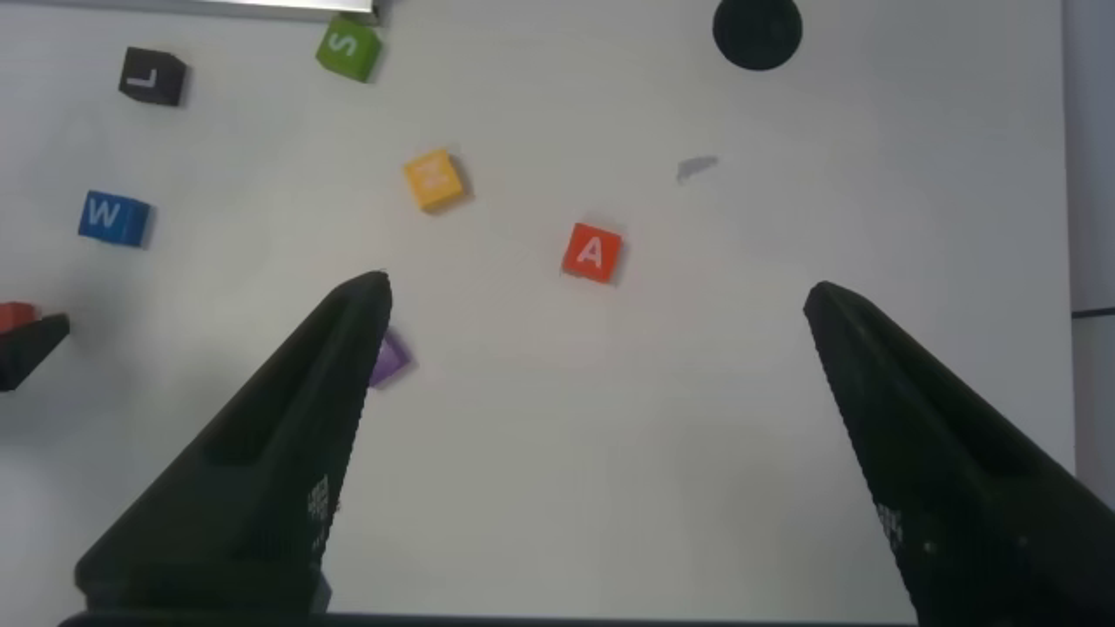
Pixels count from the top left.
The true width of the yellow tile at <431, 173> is 30 millimeters.
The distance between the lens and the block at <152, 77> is 353 millimeters.
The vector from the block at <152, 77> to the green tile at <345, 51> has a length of 124 millimeters.
